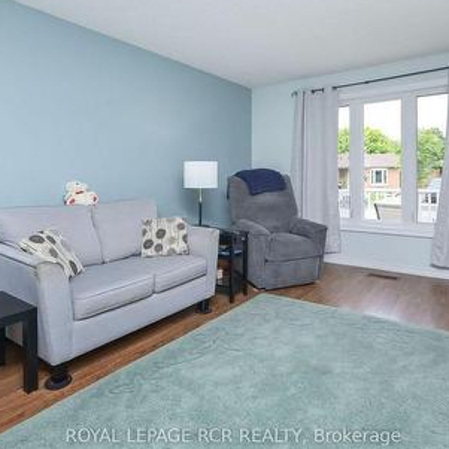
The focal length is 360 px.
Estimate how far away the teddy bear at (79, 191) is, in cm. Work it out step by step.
Opposite edges: (63, 197), (98, 196)
True span ≈ 27.9 cm
Span in the image = sqrt((98 - 63)^2 + (197 - 196)^2) = 35 px
Depth = focal length * true span / span in the image = 360 * 27.9 / 35 = 287.0 cm
